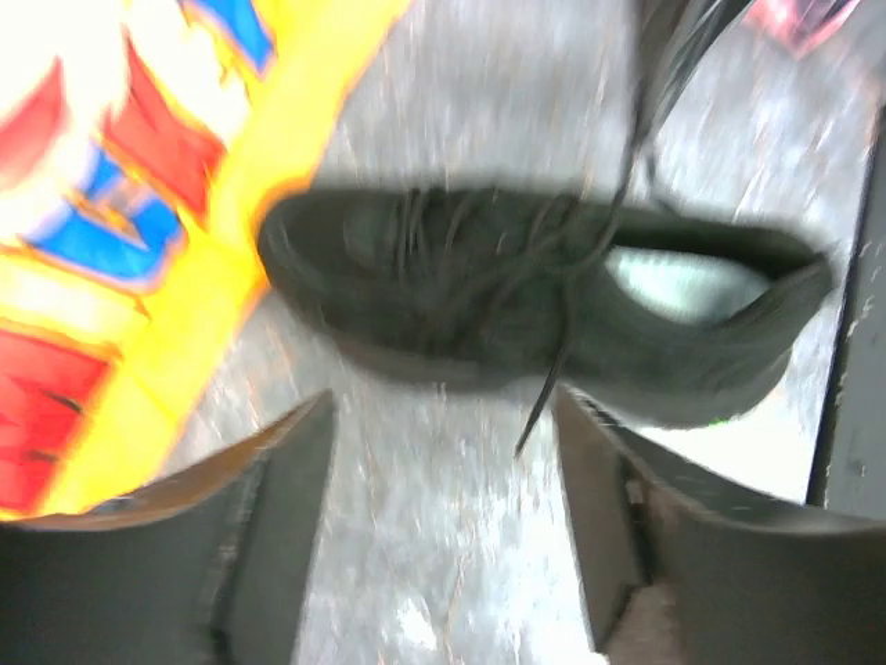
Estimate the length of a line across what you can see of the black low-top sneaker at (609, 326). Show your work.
Physical size ≈ 23.6 cm
Opposite edges: (284, 297), (791, 343)
Apparent size = √((791 − 284)² + (343 − 297)²) = 509 px
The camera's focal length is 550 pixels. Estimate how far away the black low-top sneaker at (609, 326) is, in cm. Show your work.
Depth = focal length × physical size / apparent size = 550 × 23.6 / 509 = 25.5 cm
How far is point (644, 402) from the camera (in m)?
0.27
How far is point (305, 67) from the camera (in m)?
0.35
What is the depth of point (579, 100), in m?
0.36
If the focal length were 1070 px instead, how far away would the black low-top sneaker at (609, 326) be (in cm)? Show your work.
Depth = focal length × physical size / apparent size = 1070 × 23.6 / 509 = 49.6 cm
